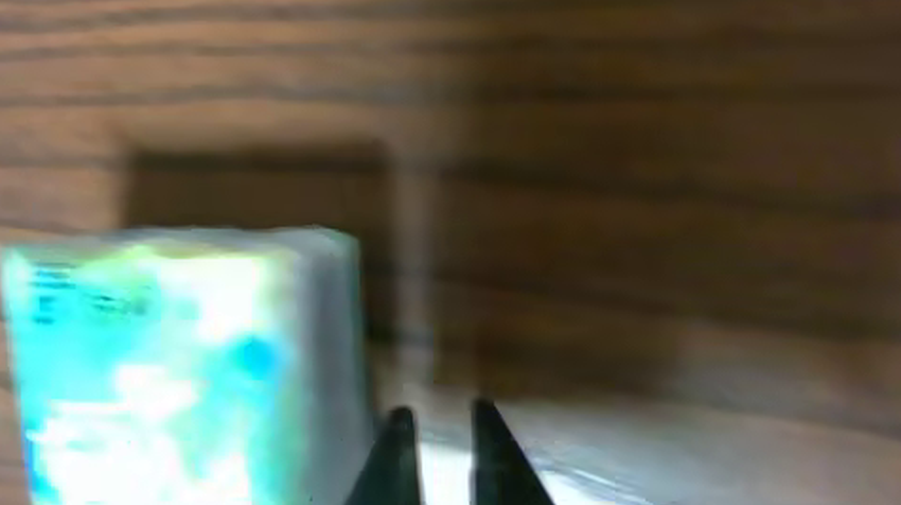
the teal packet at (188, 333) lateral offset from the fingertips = left: 3 cm
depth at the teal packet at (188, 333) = 8 cm
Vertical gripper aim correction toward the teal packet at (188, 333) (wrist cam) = up
